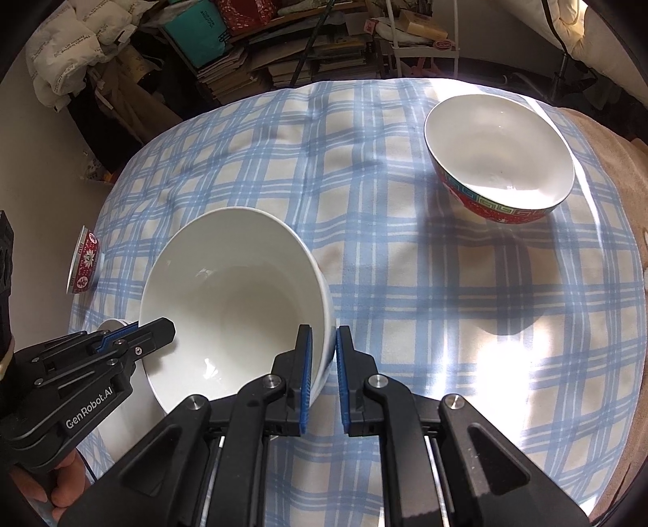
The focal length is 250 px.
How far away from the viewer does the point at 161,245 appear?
23.5 cm

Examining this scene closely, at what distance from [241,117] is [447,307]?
0.320m

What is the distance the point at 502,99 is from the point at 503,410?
0.226 metres

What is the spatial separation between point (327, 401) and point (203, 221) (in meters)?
0.140

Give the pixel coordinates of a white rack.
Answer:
[421,44]

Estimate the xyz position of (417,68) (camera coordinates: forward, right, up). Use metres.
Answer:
(0.677, 0.362, 0.769)

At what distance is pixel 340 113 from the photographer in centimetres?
22.1

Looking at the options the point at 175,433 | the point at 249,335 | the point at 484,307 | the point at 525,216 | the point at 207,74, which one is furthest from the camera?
the point at 207,74

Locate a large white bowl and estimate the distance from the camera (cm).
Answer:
[235,295], 17.0 cm

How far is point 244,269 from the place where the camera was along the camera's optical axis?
0.162 m

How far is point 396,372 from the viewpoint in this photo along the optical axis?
14.3 cm

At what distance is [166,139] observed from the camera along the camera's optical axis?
0.343 metres

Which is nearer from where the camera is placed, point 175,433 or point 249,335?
point 175,433

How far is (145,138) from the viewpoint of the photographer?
2.491ft

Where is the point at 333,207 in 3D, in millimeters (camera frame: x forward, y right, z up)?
(186, 8, 47)

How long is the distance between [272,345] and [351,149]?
171 millimetres

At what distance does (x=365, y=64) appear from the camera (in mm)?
681

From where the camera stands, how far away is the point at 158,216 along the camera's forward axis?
258mm

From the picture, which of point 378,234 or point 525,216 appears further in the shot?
point 378,234
